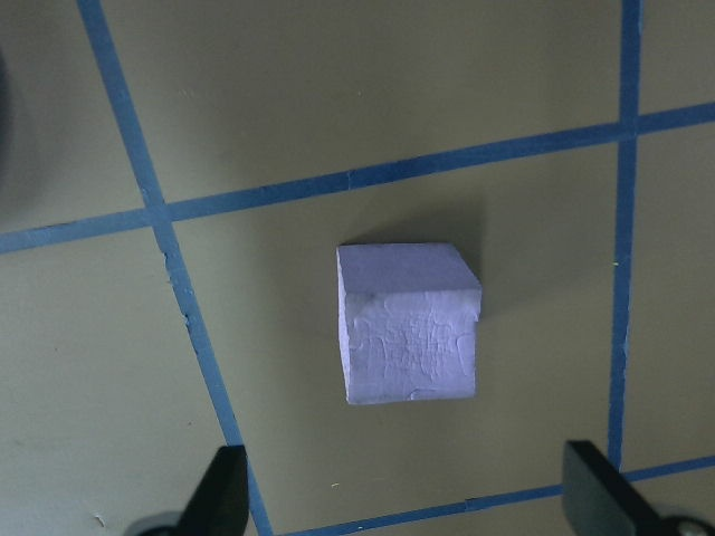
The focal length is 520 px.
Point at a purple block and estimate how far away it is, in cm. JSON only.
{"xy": [409, 334], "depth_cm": 22.6}
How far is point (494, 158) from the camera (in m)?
0.26
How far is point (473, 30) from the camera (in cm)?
23.7
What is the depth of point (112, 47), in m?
0.23
